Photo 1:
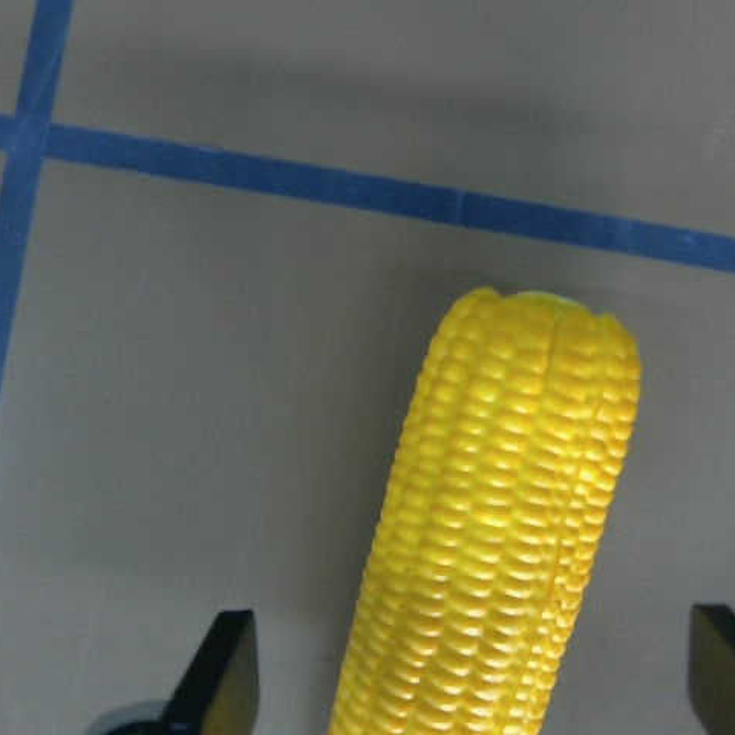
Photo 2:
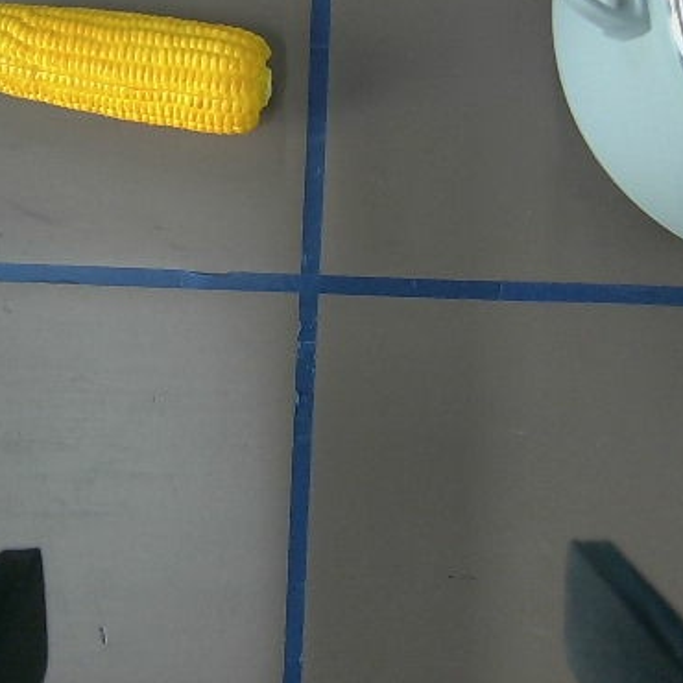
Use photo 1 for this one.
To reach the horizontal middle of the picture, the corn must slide left.
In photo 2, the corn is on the left.
